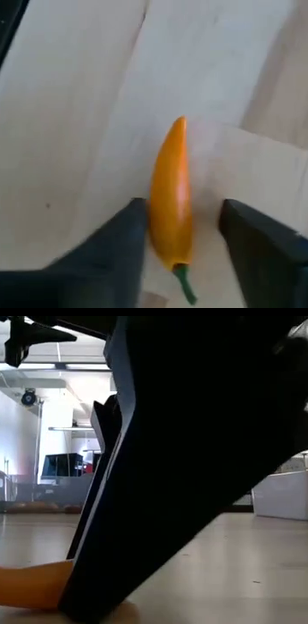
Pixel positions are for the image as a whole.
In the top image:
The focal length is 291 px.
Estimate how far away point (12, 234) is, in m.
0.103
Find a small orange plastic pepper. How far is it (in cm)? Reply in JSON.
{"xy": [171, 201], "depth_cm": 8.9}
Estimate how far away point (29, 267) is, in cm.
10.1
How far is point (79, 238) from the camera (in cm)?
10.2
